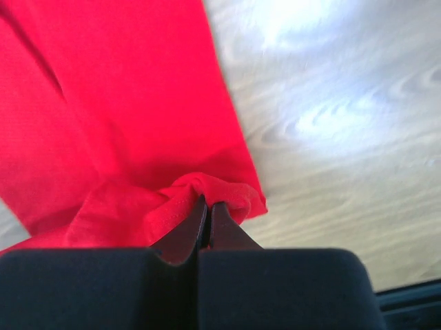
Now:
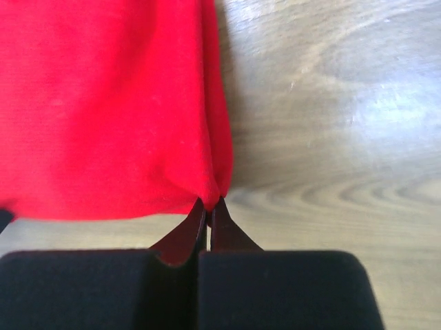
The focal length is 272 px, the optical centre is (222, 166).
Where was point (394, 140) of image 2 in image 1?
[333, 76]
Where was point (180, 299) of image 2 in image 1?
on the gripper
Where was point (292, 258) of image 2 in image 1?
on the gripper
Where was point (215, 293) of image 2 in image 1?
on the gripper
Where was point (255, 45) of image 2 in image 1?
[236, 32]
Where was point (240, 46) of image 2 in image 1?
[227, 34]
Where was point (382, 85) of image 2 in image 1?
[317, 43]
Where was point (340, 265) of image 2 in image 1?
on the gripper
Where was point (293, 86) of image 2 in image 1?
[264, 54]
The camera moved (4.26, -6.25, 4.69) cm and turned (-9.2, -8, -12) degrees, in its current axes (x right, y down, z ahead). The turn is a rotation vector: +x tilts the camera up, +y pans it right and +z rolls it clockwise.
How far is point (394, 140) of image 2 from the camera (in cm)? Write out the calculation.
Match in image 1: (333, 76)
Lens distortion: small
Corrected for the turn = (333, 76) rotated by (9.2, 8, 12) degrees = (414, 49)
Parallax in y = 49 - 140 = -91 px
Pixels from centre = 49 - 166 = -117 px
Depth = (focal length · move down - pixels from centre · move ahead) / parallax = (272 · (-6.25) - (-117) · 4.69) / (-91) = (-1700 - (-548.73)) / (-91) = -1151.27 / (-91) = 12.7 cm
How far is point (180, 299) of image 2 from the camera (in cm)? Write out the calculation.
Match in image 1: it moves with the camera, so can't triangulate
Depth ≈ 5.4 cm
